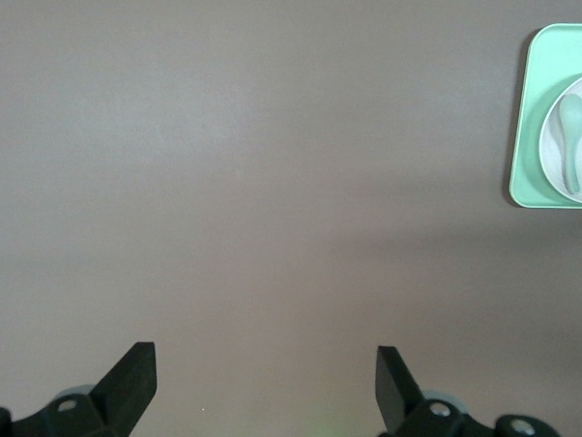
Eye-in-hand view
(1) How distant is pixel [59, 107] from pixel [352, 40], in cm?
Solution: 45.9
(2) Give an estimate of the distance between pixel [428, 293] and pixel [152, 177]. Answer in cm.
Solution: 49.2
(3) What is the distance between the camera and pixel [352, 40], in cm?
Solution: 55.5
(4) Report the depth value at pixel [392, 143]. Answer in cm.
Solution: 58.2
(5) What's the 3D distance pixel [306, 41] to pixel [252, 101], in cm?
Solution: 11.9
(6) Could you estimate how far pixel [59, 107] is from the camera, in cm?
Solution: 57.8
